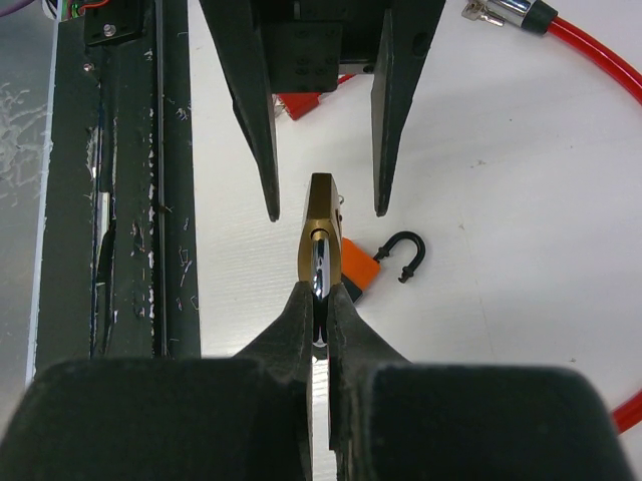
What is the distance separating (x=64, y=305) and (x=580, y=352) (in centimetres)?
44.5

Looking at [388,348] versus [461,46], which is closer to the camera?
[388,348]

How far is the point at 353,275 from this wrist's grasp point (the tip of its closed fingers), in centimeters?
16.4

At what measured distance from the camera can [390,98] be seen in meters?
0.17

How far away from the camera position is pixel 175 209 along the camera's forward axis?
0.40 m

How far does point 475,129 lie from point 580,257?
0.450ft

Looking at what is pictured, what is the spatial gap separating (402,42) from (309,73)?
6.4 centimetres

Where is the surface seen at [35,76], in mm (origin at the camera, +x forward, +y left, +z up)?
(453, 338, 197)

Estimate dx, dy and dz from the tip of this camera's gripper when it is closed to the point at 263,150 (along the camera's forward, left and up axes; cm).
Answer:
(3.2, 2.8, 6.2)

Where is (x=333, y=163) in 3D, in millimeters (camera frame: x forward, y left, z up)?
(363, -8, 75)

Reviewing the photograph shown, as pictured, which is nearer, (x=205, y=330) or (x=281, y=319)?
(x=281, y=319)

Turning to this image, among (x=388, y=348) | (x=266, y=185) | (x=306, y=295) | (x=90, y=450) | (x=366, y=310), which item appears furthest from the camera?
(x=366, y=310)

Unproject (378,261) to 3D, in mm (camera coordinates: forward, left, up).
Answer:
(324, -44, -13)

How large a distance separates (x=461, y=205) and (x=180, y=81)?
327 mm

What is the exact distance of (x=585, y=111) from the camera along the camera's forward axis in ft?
1.10

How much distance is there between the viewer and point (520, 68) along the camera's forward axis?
14.01 inches

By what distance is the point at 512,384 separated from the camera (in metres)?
0.03

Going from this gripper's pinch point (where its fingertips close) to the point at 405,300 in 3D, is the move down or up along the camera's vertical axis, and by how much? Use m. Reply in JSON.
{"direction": "down", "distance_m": 0.026}

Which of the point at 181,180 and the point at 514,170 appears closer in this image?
the point at 514,170

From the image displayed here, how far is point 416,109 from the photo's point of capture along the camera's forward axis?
14.28 inches

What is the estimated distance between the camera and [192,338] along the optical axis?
1.175 ft

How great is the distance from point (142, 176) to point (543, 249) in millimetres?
375

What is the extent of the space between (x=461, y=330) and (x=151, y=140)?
350 mm

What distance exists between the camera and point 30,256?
391 mm

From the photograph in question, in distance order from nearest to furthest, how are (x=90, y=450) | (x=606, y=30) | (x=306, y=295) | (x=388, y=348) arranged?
(x=90, y=450)
(x=388, y=348)
(x=306, y=295)
(x=606, y=30)

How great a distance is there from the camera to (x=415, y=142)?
0.35 meters

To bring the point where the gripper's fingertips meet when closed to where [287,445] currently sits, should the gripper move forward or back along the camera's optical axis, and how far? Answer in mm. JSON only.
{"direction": "back", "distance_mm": 92}
